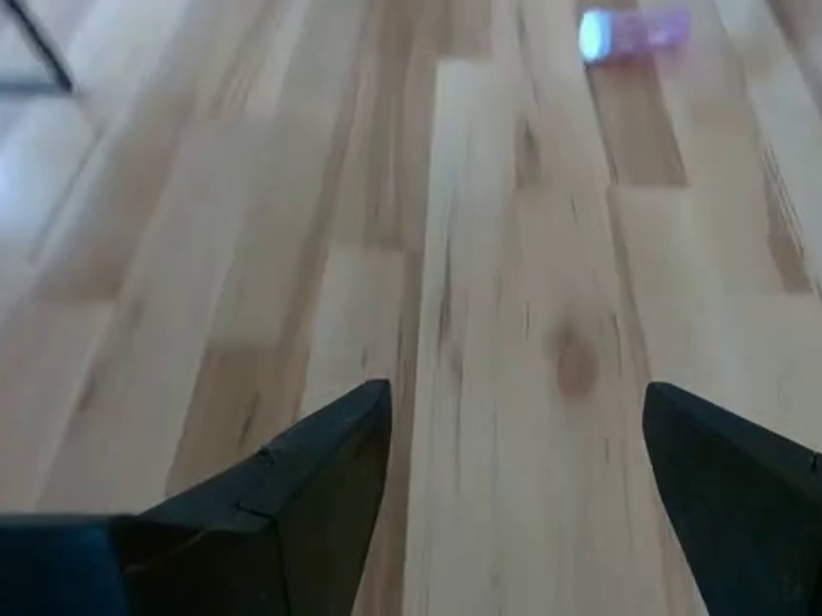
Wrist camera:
the small pink bottle relative offset (hand frame): right by 72 millimetres; up by 98 millimetres; forward by 259 millimetres
